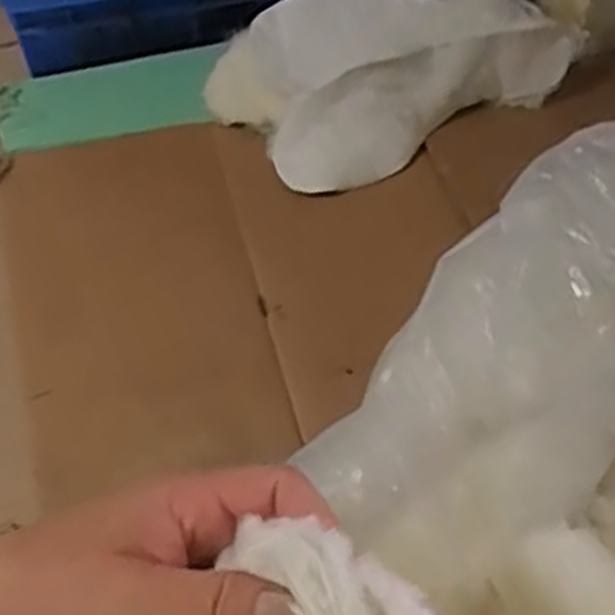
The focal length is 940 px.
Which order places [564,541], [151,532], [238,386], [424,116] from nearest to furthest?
[151,532] → [564,541] → [238,386] → [424,116]

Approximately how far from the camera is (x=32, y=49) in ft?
2.80

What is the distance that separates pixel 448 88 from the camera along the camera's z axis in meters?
0.81

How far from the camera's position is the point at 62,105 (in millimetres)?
874

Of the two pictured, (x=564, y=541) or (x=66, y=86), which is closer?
(x=564, y=541)

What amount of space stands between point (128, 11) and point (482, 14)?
31.5cm

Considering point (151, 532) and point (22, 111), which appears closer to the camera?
point (151, 532)

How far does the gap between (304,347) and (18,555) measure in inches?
16.58

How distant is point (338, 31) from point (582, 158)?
16.90 inches

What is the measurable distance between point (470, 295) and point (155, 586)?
0.696 feet

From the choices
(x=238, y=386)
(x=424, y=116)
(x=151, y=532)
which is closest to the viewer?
(x=151, y=532)

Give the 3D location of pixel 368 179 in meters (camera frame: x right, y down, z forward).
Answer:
(0.052, -0.110, 0.811)

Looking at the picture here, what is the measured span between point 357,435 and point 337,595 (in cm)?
15.9

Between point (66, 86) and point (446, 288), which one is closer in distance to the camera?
point (446, 288)

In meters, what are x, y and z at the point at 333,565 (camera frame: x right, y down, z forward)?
(0.008, 0.084, 0.304)

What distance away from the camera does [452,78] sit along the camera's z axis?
806 millimetres

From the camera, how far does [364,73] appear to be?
0.78 m

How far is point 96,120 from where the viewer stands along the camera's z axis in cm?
87.8

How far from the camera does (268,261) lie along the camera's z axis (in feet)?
2.43

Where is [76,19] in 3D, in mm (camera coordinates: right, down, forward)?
(-204, -255, 846)

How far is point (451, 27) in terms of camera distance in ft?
2.64

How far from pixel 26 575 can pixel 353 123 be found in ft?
1.79

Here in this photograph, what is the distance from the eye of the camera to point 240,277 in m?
0.73
